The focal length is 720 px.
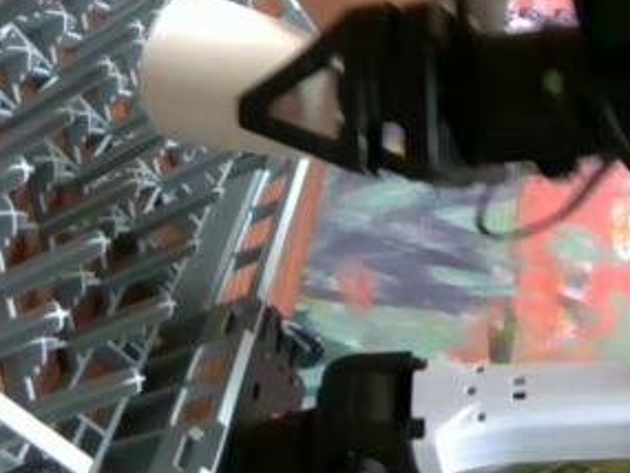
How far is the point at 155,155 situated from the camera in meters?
0.579

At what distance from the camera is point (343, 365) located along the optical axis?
18.06 inches

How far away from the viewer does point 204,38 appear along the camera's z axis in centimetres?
34.5

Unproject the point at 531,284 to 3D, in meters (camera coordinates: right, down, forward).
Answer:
(0.345, 0.076, 1.108)

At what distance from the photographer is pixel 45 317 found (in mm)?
357

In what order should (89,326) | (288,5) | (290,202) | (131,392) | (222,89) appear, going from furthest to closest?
(288,5), (290,202), (89,326), (131,392), (222,89)

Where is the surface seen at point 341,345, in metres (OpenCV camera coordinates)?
(0.049, 0.187, 1.233)

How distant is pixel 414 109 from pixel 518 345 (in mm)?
991

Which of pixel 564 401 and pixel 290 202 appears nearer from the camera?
pixel 564 401

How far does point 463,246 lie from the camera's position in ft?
3.547

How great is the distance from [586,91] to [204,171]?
0.373 m

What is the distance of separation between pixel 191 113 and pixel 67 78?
201 millimetres

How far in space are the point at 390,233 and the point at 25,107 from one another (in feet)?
2.213

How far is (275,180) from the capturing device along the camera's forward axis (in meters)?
0.606

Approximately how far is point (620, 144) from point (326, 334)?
0.979m

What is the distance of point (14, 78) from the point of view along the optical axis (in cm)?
48.8

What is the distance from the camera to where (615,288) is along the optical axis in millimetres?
1085

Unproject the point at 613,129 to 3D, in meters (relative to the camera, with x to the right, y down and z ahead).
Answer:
(0.114, -0.041, 0.262)

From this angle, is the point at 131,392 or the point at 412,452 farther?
the point at 412,452

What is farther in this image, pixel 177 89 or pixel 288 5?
pixel 288 5

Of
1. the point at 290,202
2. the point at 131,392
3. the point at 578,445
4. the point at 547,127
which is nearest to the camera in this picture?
the point at 547,127

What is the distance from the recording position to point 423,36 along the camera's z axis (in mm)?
275

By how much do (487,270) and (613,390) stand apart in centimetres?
70.7
